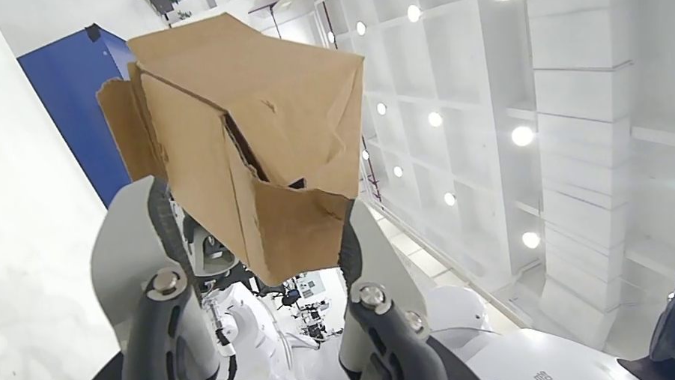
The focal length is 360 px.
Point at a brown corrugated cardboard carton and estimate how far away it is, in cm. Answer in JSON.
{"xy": [249, 124], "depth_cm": 13.1}
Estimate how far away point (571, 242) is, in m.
3.676
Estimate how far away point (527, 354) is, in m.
0.381
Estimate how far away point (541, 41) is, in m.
3.164
